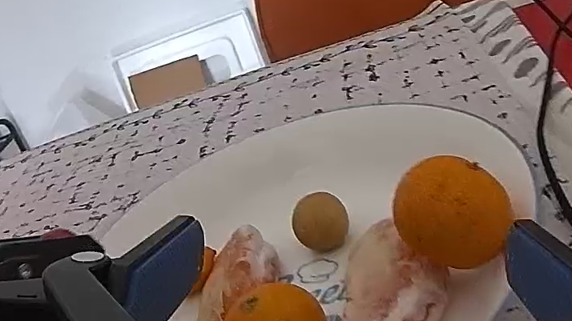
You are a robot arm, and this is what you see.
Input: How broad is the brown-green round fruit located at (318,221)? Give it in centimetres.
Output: 2.6 cm
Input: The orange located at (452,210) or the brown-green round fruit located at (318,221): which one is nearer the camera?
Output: the orange
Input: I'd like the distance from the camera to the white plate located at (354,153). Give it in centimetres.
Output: 30.1 cm
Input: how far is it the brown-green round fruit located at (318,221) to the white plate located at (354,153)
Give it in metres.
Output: 0.050 m
